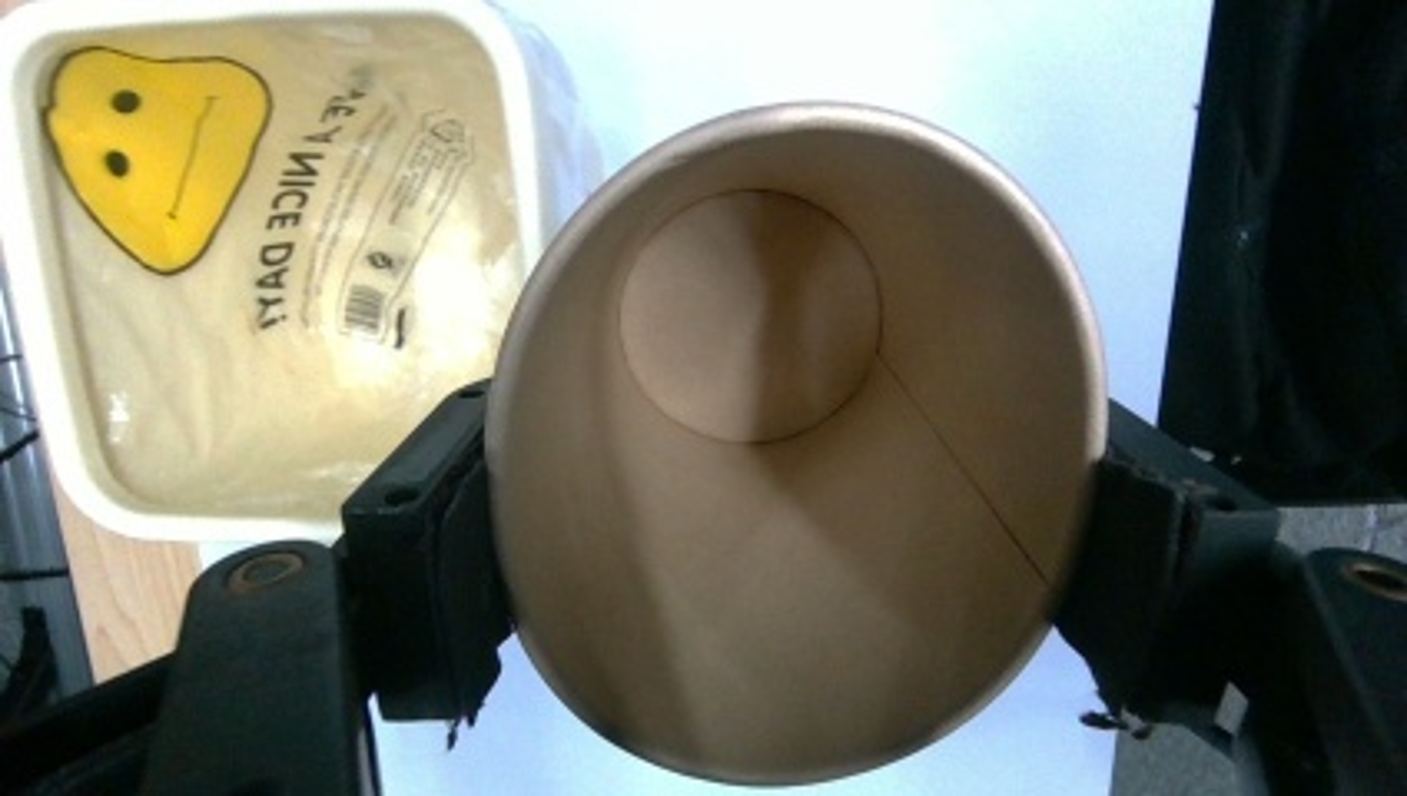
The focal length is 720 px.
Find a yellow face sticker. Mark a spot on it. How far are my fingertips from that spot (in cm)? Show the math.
Where the fingertips would meet: pixel (765, 446), depth ≈ 11.4 cm
Yellow face sticker: pixel (154, 124), depth ≈ 24.3 cm
Ahead = object depth - fingertip depth = 24.3 - 11.4 = 12.9 cm
Right of the fingertips ≈ -19.6 cm
Down from the fingertips ≈ -10.1 cm
Distance = √(ahead² + right² + down²) = √(12.9² + (-19.6)² + (-10.1)²) = 25.5 cm
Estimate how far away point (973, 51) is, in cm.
31.7
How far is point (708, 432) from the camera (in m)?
0.154
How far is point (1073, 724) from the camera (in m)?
0.390
